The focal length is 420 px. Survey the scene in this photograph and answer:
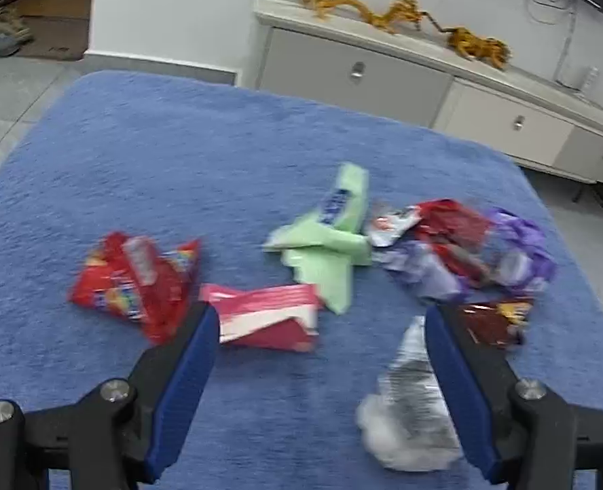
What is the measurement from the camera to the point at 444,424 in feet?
0.616

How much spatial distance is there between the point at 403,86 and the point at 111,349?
117.1 cm

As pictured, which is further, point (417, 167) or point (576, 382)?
point (417, 167)

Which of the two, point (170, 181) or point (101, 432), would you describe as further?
point (170, 181)

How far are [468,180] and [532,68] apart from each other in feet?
4.589

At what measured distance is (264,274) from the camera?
289 mm

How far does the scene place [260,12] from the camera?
0.988 meters

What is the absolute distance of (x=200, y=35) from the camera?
1279mm

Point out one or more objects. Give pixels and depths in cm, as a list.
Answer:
- red snack bag [132, 283]: 19.3 cm
- green wrapper [329, 243]: 28.6 cm
- dark brown wrapper [494, 318]: 25.7 cm
- crumpled white bag [410, 409]: 19.0 cm
- pink-and-white carton [264, 318]: 22.9 cm
- blue rug [193, 161]: 35.7 cm

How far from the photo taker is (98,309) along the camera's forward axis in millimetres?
231

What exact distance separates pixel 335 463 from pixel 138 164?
0.277m

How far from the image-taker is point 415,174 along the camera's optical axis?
434 mm

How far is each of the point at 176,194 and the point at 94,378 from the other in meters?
0.167

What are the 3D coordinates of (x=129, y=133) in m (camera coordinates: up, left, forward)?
(0.102, 0.165, 0.363)

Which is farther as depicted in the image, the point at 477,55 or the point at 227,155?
the point at 477,55

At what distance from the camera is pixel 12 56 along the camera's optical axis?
1.308 meters

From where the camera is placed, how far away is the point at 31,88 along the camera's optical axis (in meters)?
1.185

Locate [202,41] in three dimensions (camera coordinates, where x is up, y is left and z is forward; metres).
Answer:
(0.695, 0.355, 1.294)
